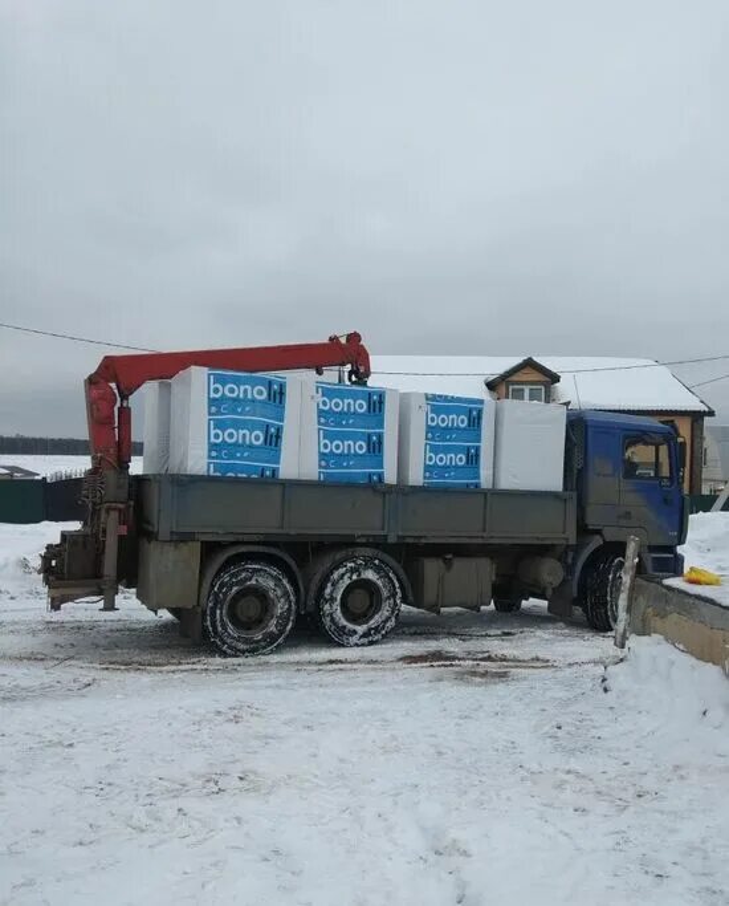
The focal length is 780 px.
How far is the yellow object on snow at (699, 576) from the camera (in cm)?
703.3
